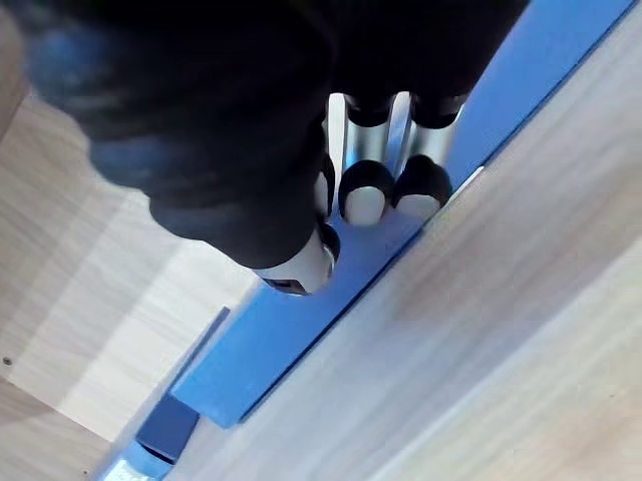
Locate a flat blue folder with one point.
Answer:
(272,351)

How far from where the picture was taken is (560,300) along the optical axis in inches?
3.29

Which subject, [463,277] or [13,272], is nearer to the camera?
[463,277]

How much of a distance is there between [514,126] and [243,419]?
0.719ft

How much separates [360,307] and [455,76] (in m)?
0.117

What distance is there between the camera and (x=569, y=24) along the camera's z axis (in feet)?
0.425

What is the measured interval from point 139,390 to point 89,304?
0.486ft

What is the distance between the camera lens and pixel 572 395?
0.070m

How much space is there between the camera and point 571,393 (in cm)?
7.0

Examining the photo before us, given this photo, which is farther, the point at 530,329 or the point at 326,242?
the point at 326,242

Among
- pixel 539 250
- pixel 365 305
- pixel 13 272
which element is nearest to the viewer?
pixel 539 250

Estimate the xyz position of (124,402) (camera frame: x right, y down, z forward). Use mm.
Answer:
(-282, 226, 457)

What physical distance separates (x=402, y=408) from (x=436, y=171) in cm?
8.9

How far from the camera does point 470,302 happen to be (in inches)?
4.27

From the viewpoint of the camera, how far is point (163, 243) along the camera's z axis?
0.398 meters

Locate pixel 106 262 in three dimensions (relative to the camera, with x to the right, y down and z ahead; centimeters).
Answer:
(-27.0, 1.3, 40.0)

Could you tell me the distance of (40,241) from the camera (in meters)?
0.386

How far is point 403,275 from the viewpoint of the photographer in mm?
154
